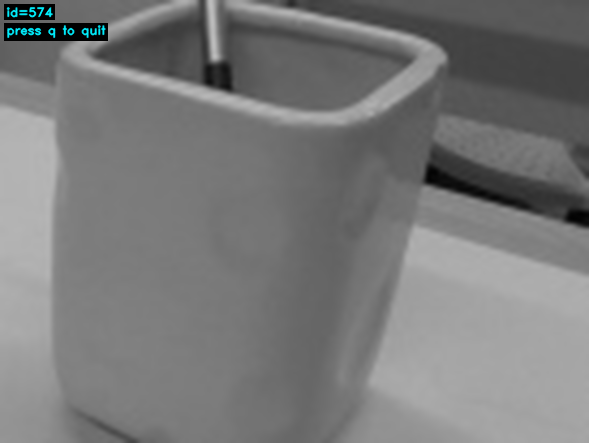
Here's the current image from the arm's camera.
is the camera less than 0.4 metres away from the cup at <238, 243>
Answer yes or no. Yes.
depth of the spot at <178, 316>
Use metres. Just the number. 0.229
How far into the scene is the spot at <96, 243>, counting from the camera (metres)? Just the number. 0.233
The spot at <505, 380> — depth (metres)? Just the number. 0.320
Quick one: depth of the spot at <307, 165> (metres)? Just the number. 0.204
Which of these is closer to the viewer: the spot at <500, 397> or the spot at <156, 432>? spot at <156, 432>
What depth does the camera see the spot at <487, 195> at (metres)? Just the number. 1.968
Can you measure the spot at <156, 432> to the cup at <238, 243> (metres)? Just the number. 0.066
